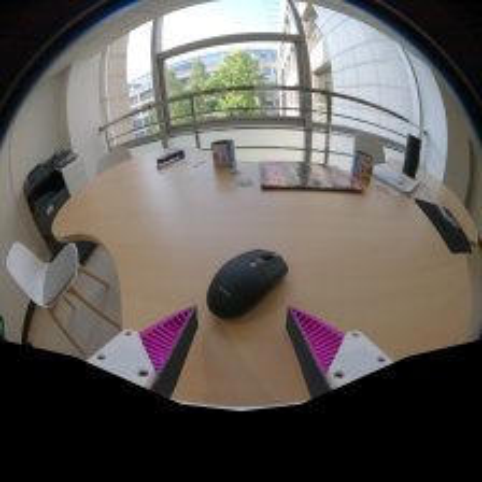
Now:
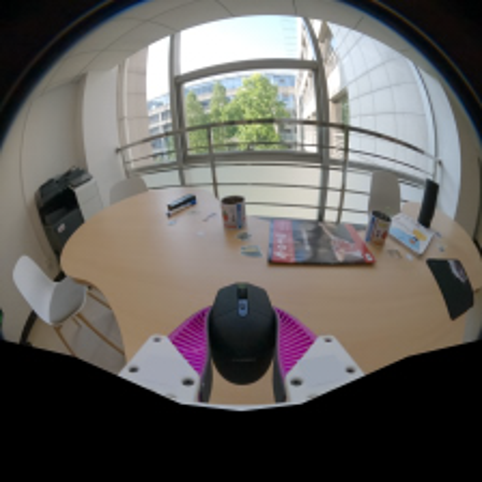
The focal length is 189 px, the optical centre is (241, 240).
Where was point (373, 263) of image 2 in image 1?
[362, 191]
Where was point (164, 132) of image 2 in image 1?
[146, 106]
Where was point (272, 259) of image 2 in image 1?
[264, 185]
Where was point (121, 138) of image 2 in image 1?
[103, 118]
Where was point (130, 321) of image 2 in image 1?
[124, 252]
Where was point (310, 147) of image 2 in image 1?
[293, 112]
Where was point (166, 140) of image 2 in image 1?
[149, 114]
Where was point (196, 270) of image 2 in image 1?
[191, 200]
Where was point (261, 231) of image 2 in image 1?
[251, 169]
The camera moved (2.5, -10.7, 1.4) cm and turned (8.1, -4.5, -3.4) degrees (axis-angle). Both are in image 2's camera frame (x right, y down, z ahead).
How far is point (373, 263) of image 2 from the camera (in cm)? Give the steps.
Same point in image 1: (362, 191)
Lens distortion: too large to triangulate
Estimated depth ≈ 38.4 cm
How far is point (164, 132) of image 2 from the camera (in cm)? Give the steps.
Same point in image 1: (146, 106)
Lens distortion: too large to triangulate
Estimated depth ≈ 173.0 cm
